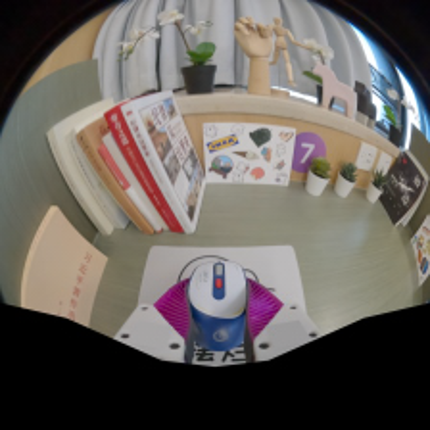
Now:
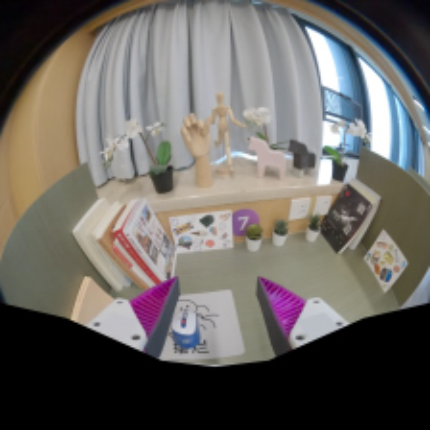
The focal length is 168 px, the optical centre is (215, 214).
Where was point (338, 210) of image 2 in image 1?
[396, 175]
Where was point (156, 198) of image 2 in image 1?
[187, 95]
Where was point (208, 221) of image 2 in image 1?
[262, 138]
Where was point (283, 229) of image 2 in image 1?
[352, 174]
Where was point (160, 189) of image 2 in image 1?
[193, 88]
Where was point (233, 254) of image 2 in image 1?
[288, 194]
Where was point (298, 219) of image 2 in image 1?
[363, 170]
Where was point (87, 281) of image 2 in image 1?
[51, 212]
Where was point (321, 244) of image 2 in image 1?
[380, 210]
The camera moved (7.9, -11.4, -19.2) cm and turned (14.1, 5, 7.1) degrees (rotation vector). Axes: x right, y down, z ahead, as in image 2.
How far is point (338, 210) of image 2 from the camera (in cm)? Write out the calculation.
Match in image 1: (396, 175)
Lens distortion: too large to triangulate
Depth ≈ 54.8 cm
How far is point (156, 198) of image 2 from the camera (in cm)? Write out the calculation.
Match in image 1: (187, 95)
Lens distortion: too large to triangulate
Depth ≈ 53.5 cm
